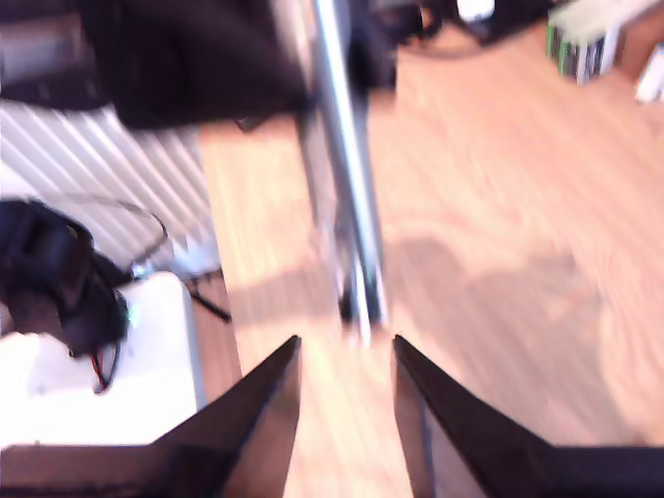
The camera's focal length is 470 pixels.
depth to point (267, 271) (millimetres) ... 481
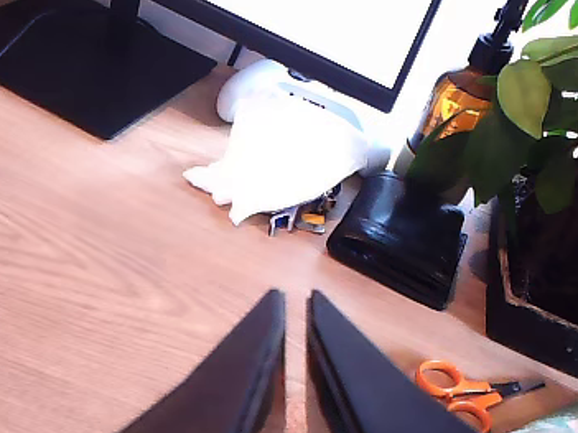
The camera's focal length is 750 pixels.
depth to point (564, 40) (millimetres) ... 473
